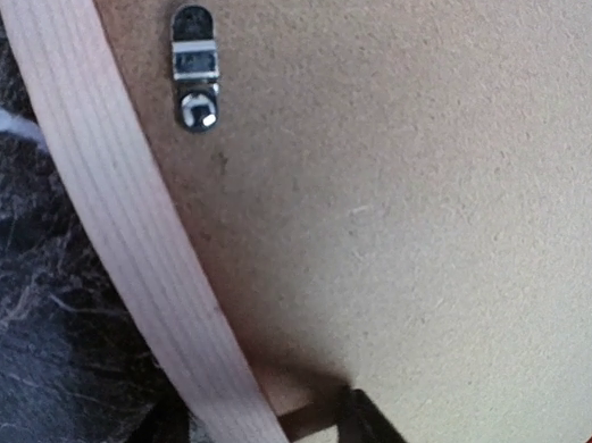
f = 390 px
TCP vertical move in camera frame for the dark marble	Up
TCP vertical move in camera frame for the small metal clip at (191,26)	Up
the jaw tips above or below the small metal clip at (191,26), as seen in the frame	Below
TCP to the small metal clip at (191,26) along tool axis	0.9 inches
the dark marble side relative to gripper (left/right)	Left
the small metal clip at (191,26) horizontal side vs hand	Left
